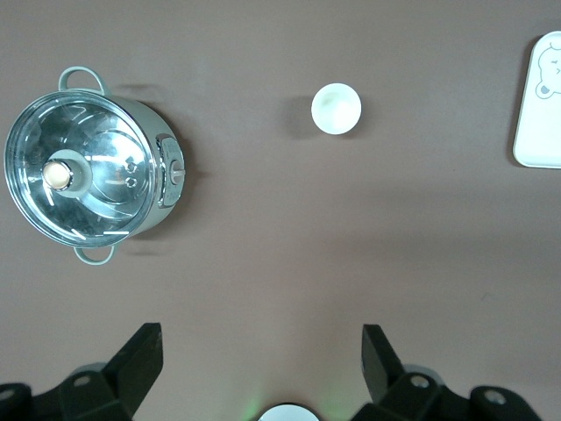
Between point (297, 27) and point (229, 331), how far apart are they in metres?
0.597

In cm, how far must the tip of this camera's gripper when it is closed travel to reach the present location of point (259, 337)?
57.5

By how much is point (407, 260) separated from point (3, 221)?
32.03 inches

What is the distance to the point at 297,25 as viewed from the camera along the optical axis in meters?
0.586

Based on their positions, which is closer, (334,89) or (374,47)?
(334,89)

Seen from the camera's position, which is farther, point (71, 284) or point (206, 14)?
point (71, 284)

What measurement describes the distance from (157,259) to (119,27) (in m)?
0.434

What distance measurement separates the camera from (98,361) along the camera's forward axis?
0.738 m

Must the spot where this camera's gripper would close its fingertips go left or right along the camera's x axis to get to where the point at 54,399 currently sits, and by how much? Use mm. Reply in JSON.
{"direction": "left", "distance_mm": 60}

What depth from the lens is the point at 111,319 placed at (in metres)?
0.717

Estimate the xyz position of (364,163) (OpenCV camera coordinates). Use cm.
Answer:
(14.9, -9.3, 62.5)

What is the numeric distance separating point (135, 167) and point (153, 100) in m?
0.142

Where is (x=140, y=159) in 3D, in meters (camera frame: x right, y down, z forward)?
(-0.240, -0.093, 0.570)

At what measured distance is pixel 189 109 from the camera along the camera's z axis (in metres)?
0.624

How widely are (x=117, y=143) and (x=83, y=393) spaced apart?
0.547m

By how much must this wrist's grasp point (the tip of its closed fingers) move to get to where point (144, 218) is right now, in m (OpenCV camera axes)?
(-0.209, -0.055, 0.370)

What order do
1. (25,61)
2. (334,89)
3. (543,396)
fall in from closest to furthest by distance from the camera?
(334,89) < (25,61) < (543,396)

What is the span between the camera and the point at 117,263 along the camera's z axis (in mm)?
692

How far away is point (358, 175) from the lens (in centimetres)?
63.0

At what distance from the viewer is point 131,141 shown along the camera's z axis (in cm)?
56.4

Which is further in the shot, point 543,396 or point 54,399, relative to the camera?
point 543,396

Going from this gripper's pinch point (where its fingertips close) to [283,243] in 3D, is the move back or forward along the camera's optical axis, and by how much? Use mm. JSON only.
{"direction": "forward", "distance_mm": 498}

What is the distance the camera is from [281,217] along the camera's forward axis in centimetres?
65.3

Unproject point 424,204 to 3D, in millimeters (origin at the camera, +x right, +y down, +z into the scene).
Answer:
(264, -18, 632)

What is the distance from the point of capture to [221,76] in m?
0.609

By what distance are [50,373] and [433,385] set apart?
0.911m

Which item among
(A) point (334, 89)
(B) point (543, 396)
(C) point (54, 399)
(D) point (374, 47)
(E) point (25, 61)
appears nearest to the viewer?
(C) point (54, 399)
